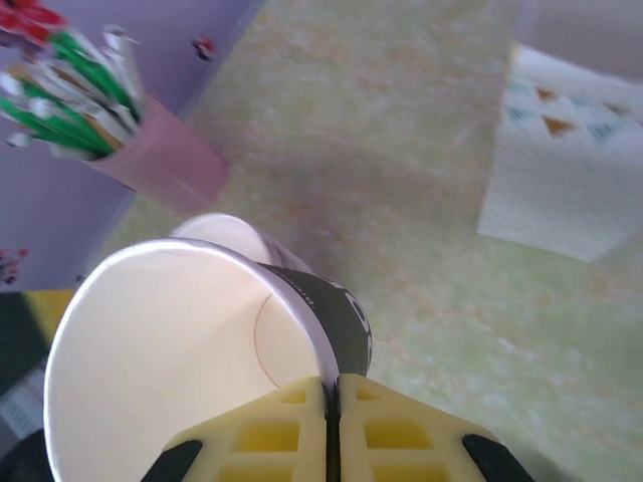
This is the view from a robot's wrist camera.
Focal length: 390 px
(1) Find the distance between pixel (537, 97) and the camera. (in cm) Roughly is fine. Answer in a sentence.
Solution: It's 20 cm away.
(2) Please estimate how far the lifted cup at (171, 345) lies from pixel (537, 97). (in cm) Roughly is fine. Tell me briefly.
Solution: approx 21 cm
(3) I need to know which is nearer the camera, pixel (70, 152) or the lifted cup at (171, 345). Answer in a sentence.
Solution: The closer one is the lifted cup at (171, 345).
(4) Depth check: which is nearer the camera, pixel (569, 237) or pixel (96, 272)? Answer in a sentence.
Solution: Pixel (96, 272) is in front.
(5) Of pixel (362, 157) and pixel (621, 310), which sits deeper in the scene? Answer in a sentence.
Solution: That's pixel (362, 157).
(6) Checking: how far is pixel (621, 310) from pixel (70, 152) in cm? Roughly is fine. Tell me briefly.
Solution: Around 56 cm.
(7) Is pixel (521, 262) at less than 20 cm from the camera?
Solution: no
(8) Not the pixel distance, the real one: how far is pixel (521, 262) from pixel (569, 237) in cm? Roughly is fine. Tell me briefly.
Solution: 7 cm or so.
